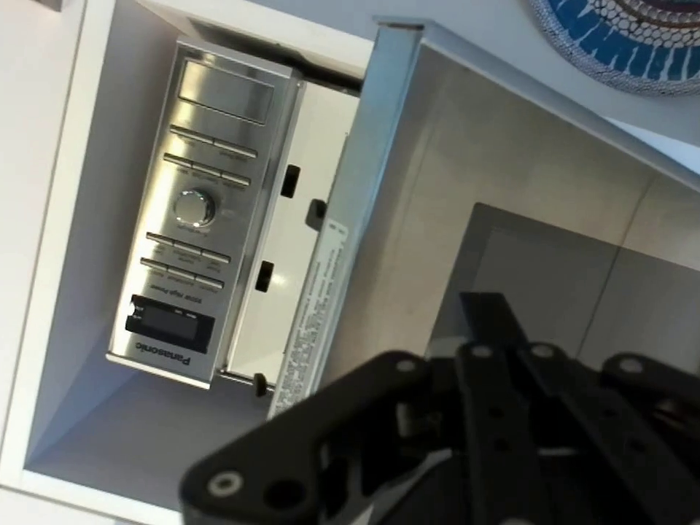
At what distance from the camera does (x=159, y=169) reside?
404 mm

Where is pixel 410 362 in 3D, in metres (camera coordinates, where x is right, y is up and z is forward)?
(0.014, -0.022, 0.119)

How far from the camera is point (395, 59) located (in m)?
0.203

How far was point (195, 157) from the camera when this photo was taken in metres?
0.402

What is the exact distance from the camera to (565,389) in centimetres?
10.4

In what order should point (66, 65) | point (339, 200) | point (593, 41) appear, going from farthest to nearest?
point (593, 41) → point (66, 65) → point (339, 200)

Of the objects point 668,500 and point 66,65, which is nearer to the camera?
point 668,500

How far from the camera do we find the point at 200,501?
0.267ft

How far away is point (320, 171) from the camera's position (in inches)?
16.92

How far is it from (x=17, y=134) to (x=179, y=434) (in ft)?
1.025

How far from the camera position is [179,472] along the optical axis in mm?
504

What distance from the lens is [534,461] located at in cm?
8.3

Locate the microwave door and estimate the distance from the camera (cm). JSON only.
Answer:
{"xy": [413, 219], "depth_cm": 22.4}

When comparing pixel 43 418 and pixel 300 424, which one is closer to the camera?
pixel 300 424

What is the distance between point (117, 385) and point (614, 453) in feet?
1.904

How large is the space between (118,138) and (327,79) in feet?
0.550

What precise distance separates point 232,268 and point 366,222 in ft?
0.758

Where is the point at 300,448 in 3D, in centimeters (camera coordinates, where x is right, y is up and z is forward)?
(-0.8, -3.2, 9.3)
